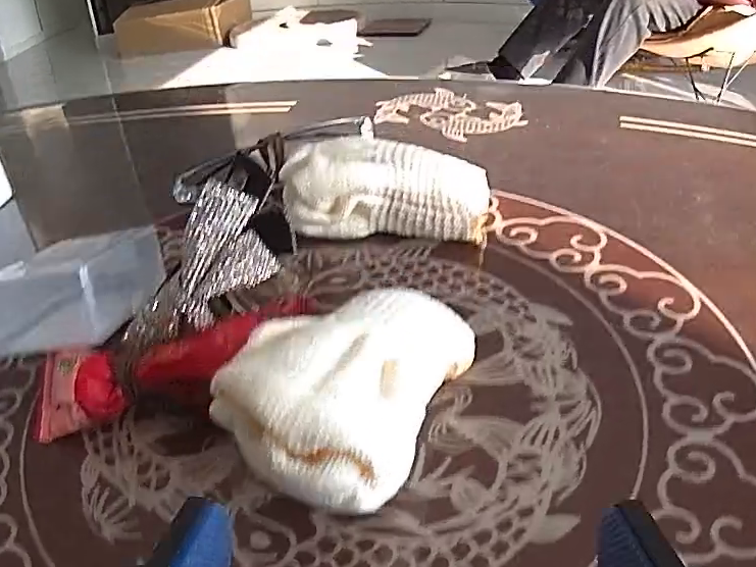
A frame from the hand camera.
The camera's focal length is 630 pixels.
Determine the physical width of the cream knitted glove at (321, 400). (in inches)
That'd be about 2.5 inches.
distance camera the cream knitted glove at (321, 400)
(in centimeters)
Somewhere near 18.1 centimeters.
